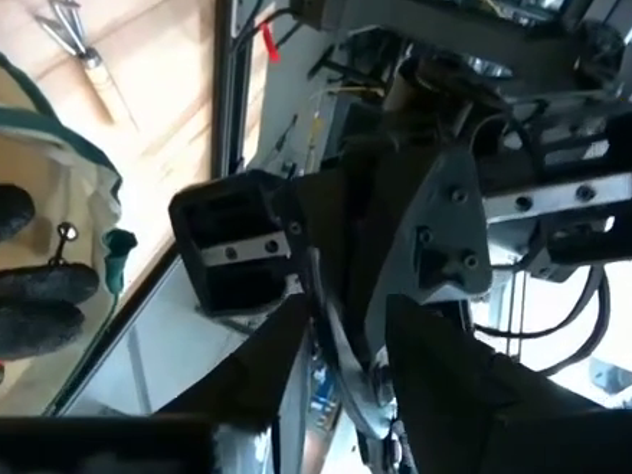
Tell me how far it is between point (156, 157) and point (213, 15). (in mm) Somewhere around 176 millimeters.
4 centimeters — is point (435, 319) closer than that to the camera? no
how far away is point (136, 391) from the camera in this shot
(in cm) Roughly 321.3 centimeters.
